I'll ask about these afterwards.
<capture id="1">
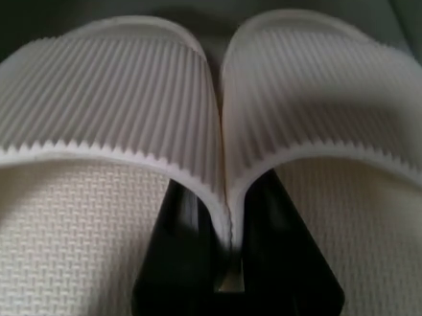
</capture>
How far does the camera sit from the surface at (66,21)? 21.4 centimetres
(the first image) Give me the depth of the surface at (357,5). 22.9 centimetres
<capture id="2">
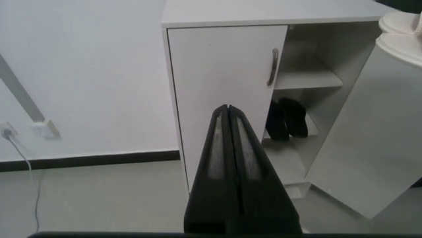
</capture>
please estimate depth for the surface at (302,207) 83.0 centimetres
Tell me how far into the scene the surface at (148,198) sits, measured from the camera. 84.2 centimetres
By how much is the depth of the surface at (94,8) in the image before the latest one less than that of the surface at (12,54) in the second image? 39.5 centimetres
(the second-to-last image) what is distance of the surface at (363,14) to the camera 22.9 centimetres
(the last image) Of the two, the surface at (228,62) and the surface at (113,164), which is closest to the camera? the surface at (228,62)
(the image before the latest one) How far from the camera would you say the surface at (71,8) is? 21.0 centimetres
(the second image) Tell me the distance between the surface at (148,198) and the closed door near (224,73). 63.5 centimetres
